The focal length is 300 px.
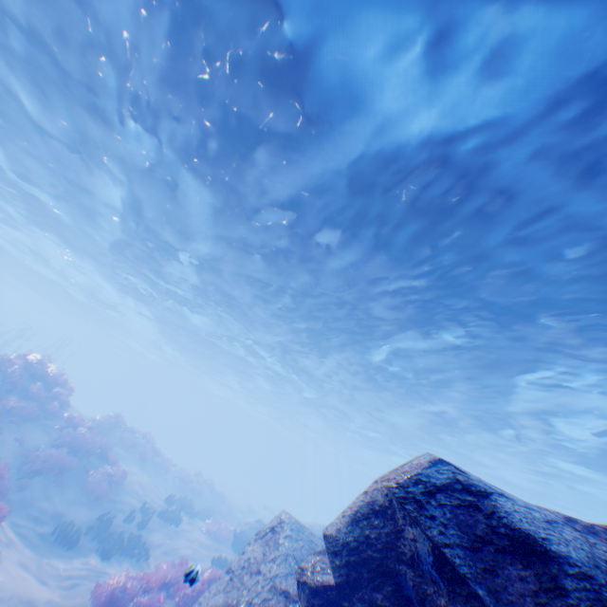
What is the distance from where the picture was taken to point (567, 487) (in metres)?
25.8

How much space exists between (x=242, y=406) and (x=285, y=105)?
6505cm

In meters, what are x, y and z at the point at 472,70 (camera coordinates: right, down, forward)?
(3.59, -4.94, 6.44)

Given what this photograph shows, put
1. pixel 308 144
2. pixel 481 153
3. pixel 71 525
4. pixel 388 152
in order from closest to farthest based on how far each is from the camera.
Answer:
1. pixel 481 153
2. pixel 388 152
3. pixel 308 144
4. pixel 71 525

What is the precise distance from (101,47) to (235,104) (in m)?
4.58

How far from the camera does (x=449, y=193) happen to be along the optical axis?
347 inches

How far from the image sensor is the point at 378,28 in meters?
6.48

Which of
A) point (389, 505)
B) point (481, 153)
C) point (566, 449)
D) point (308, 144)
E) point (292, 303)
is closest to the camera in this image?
point (389, 505)

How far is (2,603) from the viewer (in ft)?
22.1

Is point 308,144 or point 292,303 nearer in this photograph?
point 308,144

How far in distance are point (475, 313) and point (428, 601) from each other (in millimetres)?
11636

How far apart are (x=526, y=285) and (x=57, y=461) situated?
20665mm

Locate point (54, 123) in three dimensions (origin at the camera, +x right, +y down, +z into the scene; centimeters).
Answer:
(-1084, -782, 1321)

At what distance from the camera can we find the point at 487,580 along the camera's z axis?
7.72 feet

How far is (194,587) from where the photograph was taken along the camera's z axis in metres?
9.12

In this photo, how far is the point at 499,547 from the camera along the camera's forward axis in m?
2.50

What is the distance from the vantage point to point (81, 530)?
40.2ft

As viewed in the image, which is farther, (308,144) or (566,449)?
(566,449)

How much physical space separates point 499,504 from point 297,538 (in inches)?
270

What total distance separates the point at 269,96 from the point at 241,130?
167 cm

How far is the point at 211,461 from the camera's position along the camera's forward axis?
3024 inches

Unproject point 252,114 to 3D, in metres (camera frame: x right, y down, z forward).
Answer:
(-1.54, -5.74, 9.21)

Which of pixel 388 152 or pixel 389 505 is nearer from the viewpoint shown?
pixel 389 505
